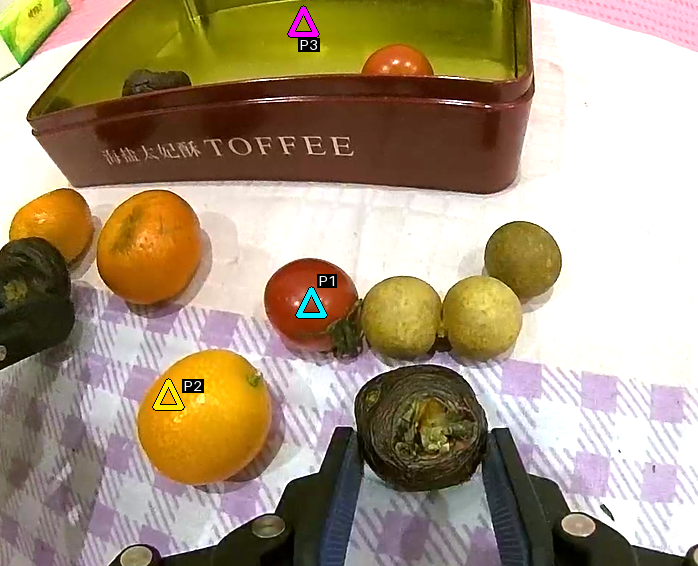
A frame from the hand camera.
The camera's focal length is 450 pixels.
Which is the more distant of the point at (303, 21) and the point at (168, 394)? The point at (303, 21)
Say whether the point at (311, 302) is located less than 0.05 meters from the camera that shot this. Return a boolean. False
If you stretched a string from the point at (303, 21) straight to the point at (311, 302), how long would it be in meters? ~0.217 meters
